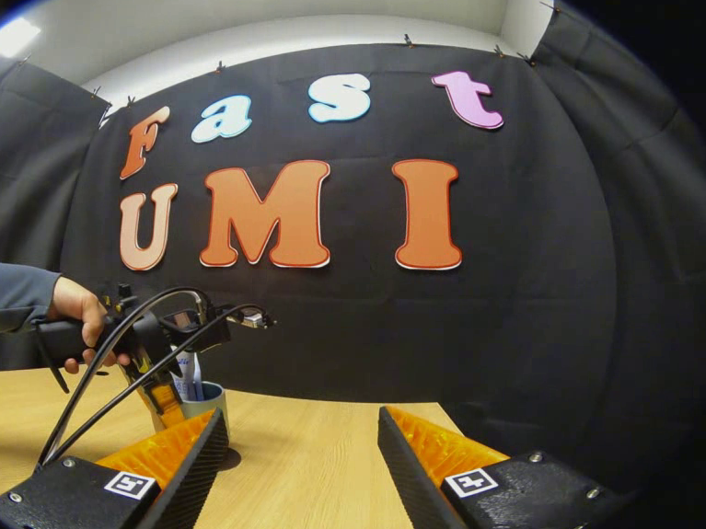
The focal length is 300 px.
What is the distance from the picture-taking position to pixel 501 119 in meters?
0.659

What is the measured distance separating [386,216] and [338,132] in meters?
0.293

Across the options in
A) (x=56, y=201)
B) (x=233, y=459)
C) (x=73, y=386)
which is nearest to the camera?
(x=233, y=459)

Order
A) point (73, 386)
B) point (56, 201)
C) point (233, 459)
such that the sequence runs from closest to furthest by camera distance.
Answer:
1. point (233, 459)
2. point (73, 386)
3. point (56, 201)

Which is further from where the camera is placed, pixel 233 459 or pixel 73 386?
pixel 73 386

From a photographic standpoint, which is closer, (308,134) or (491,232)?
(491,232)

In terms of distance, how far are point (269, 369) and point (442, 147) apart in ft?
2.520

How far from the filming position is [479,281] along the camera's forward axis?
637mm

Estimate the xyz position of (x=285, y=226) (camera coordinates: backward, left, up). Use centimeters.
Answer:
(-68.7, 15.8, 10.4)

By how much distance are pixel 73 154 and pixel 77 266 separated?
1.915ft

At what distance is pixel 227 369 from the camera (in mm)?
684

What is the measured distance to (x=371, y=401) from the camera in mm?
646

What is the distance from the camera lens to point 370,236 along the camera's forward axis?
26.20 inches

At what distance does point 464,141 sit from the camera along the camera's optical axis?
0.666 meters

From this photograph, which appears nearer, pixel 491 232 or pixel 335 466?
pixel 335 466

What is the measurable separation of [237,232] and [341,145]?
1.197 ft

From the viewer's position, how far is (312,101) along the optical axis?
73.3 centimetres

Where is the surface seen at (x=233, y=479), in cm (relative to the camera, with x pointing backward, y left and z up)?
(-24.4, 13.1, -29.6)

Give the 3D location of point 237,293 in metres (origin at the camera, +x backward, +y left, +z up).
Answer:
(-0.698, 0.287, -0.080)

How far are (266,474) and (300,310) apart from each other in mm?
443

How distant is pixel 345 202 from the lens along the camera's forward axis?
0.677 metres

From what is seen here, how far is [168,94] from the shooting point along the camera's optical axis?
0.852 m

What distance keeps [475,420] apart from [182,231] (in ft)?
3.243
